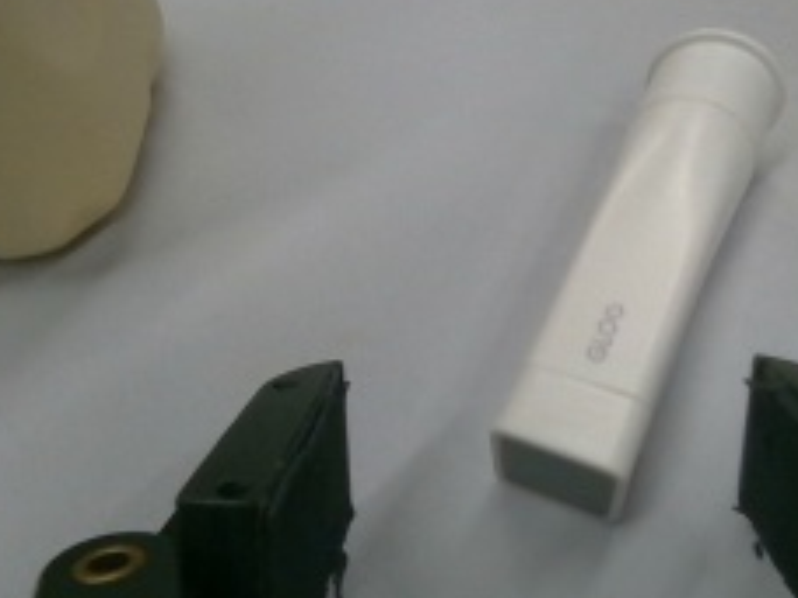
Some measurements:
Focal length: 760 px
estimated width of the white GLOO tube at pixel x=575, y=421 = 1.9 cm
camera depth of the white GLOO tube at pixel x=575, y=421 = 10.6 cm
